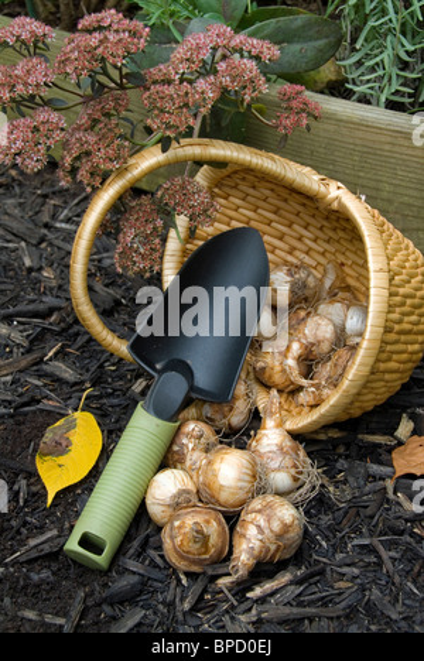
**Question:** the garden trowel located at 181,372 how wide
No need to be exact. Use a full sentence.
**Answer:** A gripper closing on the garden trowel located at 181,372 needs an opening of about 9 centimetres.

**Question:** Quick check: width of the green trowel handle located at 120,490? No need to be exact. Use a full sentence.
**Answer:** From the image, the width of the green trowel handle located at 120,490 is estimated at 3 centimetres.

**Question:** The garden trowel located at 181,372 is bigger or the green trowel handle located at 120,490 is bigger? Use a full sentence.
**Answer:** In actual size, the bigger of the green trowel handle located at 120,490 and the garden trowel located at 181,372 is the garden trowel.

